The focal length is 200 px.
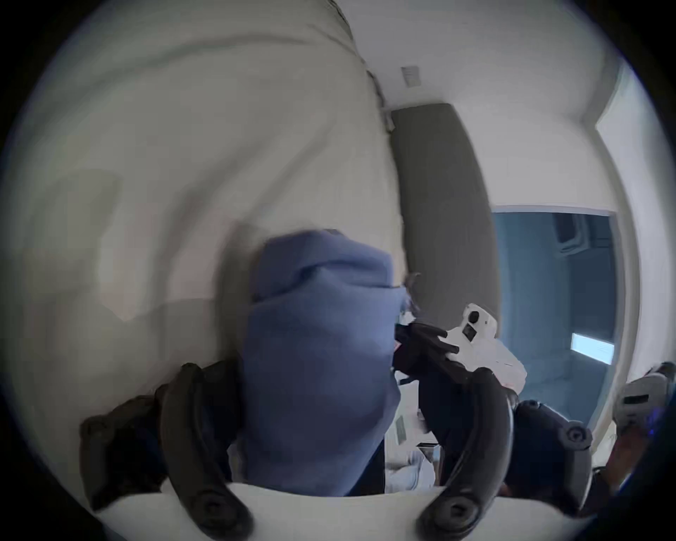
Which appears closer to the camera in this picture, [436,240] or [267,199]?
[267,199]

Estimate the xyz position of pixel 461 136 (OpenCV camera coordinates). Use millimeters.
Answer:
(740, -806, 874)

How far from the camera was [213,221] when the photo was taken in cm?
8.3

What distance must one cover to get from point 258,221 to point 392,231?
0.613 meters

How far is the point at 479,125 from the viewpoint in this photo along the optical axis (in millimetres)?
880

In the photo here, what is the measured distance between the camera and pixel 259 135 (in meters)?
0.106

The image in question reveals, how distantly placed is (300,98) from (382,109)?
124.2 cm

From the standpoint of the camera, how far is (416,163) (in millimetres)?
976

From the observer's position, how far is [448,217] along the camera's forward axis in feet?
2.888

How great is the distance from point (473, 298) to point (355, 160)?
83.5 centimetres

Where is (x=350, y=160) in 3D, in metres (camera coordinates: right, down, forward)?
(0.020, -0.176, 0.287)

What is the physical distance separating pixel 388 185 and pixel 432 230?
1.233 ft

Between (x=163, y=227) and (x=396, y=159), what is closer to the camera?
(x=163, y=227)

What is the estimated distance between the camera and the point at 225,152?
8.4 centimetres

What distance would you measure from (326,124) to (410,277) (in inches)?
27.15

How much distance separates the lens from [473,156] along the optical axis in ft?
2.761

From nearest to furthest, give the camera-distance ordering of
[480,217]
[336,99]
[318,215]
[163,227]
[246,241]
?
[163,227]
[246,241]
[318,215]
[336,99]
[480,217]

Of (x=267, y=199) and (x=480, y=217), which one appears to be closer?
(x=267, y=199)

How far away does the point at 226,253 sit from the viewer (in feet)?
0.298

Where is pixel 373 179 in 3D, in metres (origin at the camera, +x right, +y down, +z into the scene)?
(0.085, -0.219, 0.442)

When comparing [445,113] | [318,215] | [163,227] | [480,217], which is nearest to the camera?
[163,227]

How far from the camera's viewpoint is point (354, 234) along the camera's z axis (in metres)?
0.280

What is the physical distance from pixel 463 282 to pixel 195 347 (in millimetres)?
993
